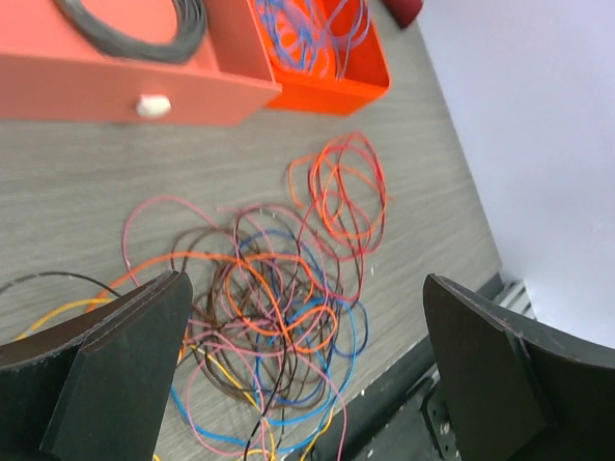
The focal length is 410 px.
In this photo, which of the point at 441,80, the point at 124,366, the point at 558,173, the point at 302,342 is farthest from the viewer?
the point at 441,80

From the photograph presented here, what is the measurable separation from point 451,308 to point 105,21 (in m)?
0.305

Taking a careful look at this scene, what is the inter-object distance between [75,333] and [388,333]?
372 mm

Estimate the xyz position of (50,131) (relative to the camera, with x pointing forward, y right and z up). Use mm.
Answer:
(249, -156, 61)

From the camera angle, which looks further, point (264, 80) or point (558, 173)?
point (558, 173)

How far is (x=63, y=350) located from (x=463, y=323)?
0.095 m

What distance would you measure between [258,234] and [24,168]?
164mm

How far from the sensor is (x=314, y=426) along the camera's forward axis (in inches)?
12.85

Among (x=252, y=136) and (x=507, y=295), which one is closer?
(x=252, y=136)

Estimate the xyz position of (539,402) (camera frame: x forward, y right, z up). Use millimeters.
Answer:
(73, 43, -32)

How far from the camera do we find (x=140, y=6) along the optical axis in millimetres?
314

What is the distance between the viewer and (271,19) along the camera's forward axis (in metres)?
0.415

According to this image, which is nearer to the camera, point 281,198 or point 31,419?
point 31,419

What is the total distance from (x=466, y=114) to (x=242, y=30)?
1.649ft

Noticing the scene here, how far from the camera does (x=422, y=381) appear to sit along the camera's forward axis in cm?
45.0

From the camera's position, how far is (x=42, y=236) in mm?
231

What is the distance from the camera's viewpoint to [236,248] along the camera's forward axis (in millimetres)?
311

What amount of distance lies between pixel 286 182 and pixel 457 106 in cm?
46.0

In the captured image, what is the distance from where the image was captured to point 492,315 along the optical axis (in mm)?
99

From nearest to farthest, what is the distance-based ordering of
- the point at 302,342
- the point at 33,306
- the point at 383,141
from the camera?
the point at 33,306, the point at 302,342, the point at 383,141

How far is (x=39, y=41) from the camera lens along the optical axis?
0.840ft

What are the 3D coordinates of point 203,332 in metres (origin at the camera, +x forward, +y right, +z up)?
(0.281, -0.071, -0.070)

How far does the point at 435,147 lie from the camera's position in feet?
2.022
